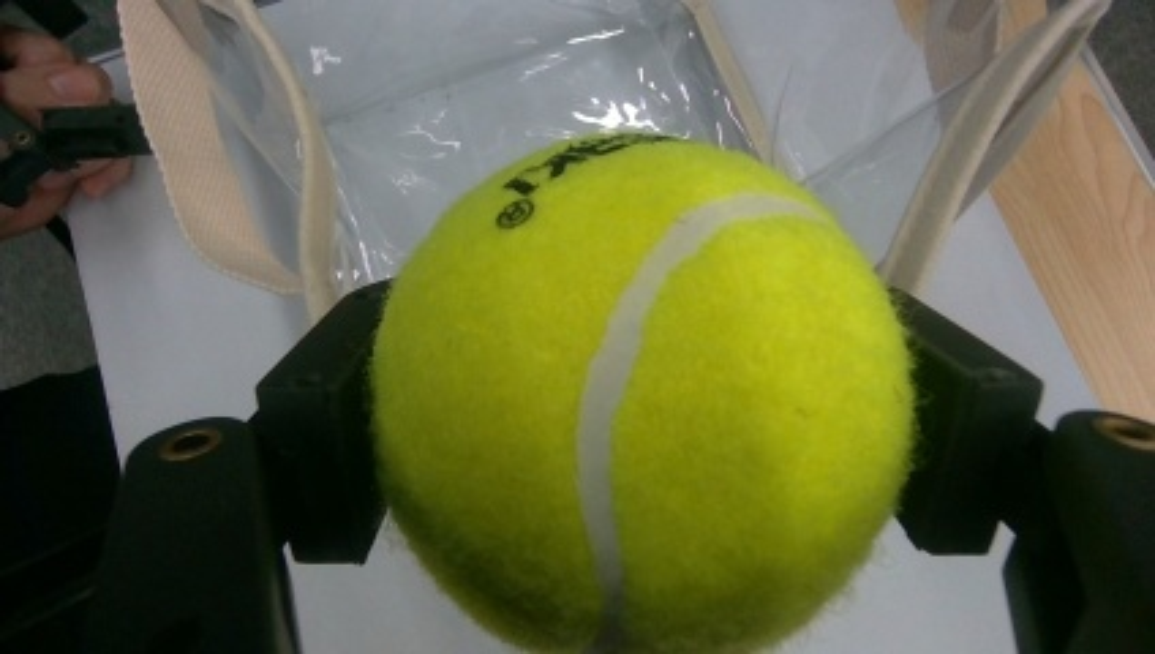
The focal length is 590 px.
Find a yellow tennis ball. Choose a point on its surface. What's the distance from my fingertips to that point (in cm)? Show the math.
Where the fingertips would meet: at (623, 361), depth ≈ 11.2 cm
Yellow tennis ball: at (644, 421), depth ≈ 5.7 cm
Ahead = object depth − fingertip depth = 5.7 − 11.2 = -5.5 cm
Right of the fingertips ≈ -0.2 cm
Down from the fingertips ≈ 0.3 cm
Straight-line distance = √(ahead² + right² + down²) = √((-5.5)² + (-0.2)² + 0.3²) = 5.5 cm
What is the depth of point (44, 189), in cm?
32.7
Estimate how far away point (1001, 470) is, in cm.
7.5
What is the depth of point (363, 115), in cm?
34.6
